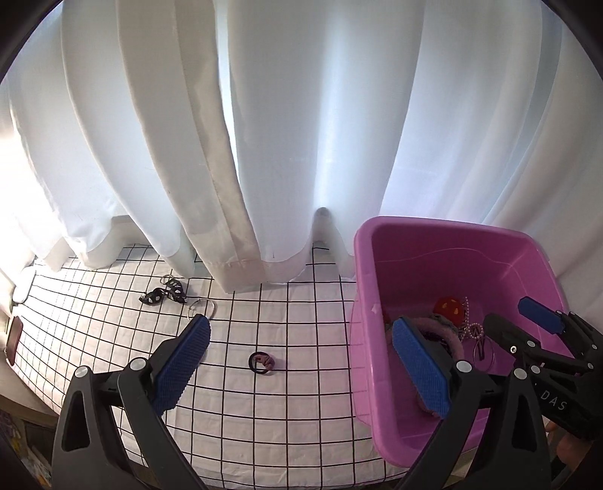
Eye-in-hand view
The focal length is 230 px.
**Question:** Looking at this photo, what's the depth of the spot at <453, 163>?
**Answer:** 246 mm

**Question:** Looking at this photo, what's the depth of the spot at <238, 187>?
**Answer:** 237 mm

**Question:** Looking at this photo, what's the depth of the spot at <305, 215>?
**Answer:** 317 mm

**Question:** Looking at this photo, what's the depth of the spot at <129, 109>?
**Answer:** 198 mm

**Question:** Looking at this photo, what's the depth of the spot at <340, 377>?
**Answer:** 297 mm

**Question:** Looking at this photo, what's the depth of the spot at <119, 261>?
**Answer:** 412 mm

